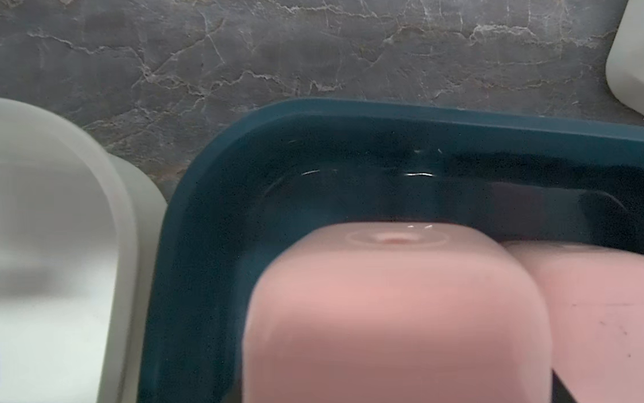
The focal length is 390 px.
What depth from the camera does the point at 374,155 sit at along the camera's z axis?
0.612 feet

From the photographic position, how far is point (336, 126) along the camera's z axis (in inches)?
5.78

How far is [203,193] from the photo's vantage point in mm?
144

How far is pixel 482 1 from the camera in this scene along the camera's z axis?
197 mm

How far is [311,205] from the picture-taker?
0.646 ft

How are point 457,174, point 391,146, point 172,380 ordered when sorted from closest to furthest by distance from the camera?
point 172,380, point 391,146, point 457,174

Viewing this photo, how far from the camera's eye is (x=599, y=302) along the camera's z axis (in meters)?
0.11

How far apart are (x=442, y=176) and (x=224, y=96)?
4.63 inches

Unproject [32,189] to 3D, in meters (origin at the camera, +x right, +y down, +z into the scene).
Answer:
(-0.128, -0.007, 0.204)

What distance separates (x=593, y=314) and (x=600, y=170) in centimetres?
9.2

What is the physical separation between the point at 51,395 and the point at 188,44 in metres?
0.16

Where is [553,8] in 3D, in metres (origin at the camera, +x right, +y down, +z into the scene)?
(0.134, -0.105, 0.195)

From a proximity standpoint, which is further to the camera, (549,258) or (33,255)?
(33,255)

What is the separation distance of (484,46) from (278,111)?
13.2cm

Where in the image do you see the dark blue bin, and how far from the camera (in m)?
(448, 120), 0.132 m

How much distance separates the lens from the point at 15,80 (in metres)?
0.21

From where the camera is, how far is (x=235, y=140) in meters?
0.14
